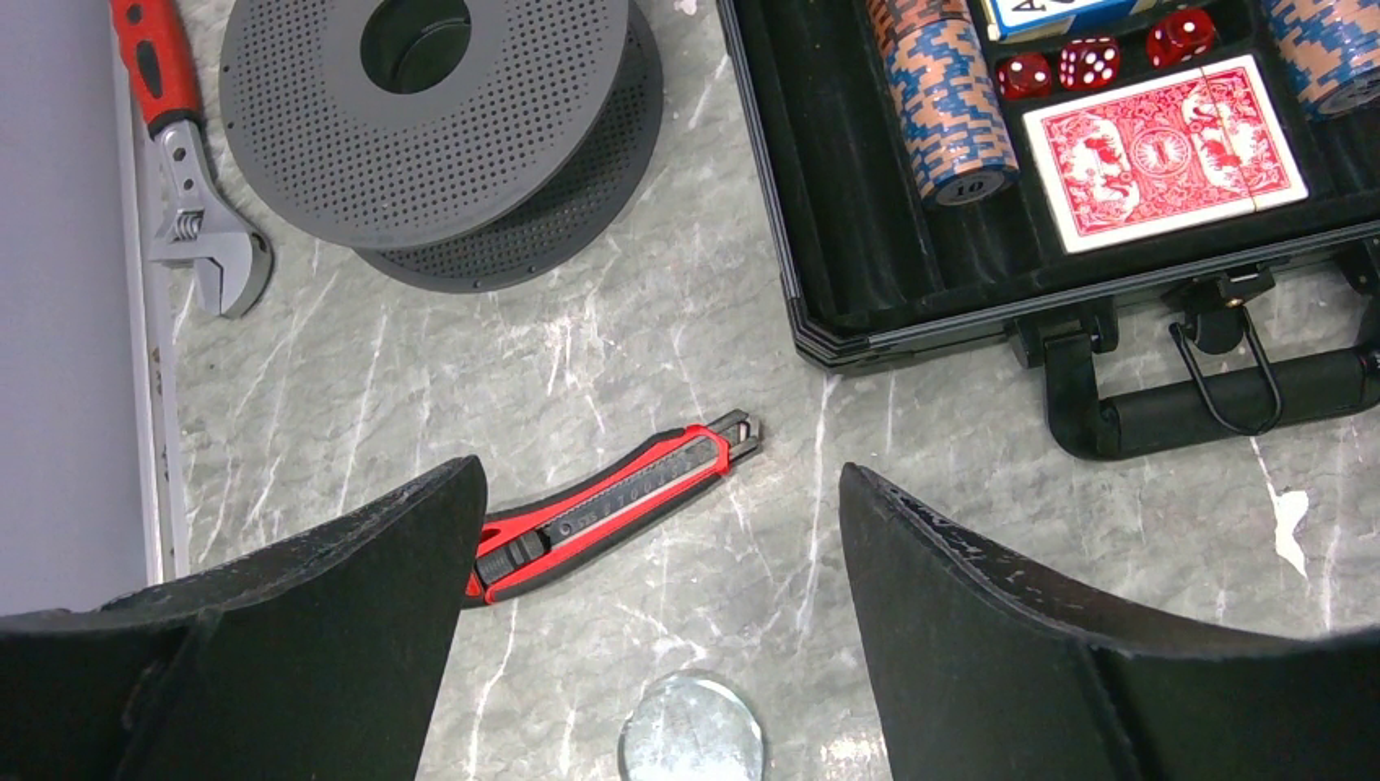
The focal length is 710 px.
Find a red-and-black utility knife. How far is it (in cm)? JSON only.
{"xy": [544, 537], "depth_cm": 31.7}
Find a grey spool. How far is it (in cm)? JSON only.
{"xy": [462, 170], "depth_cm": 29.5}
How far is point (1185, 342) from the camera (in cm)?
27.1
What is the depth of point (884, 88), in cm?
30.9
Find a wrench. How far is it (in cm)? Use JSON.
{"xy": [209, 239], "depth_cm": 37.7}
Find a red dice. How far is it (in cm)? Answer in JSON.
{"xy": [1089, 57], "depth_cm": 29.7}
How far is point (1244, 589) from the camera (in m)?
0.277
